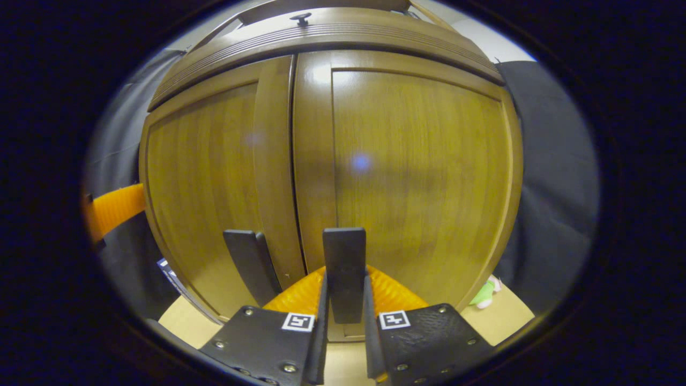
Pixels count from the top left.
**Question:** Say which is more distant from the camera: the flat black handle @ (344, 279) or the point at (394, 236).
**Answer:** Farther: the point at (394, 236)

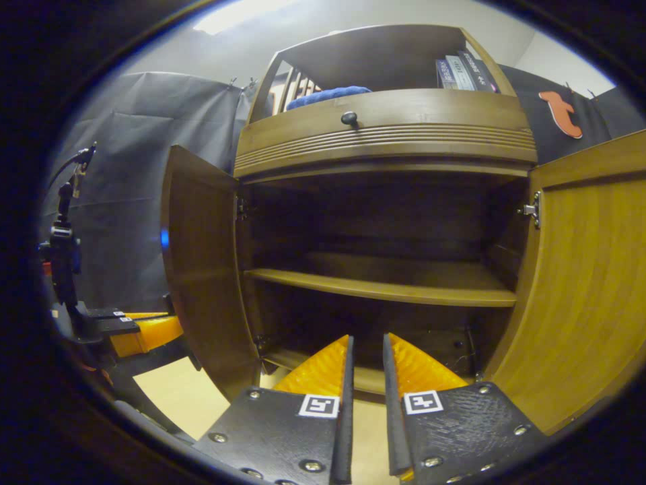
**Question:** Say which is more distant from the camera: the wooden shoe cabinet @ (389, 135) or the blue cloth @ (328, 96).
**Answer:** Farther: the blue cloth

